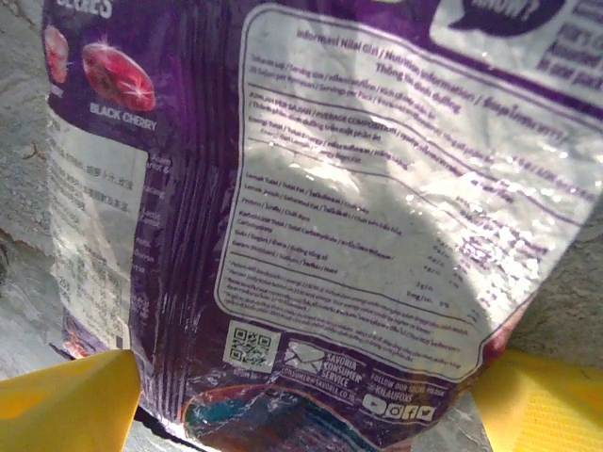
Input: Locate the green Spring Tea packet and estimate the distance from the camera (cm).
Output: green Spring Tea packet not found
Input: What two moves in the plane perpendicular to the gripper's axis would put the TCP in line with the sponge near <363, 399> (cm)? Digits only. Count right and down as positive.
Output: sponge not found
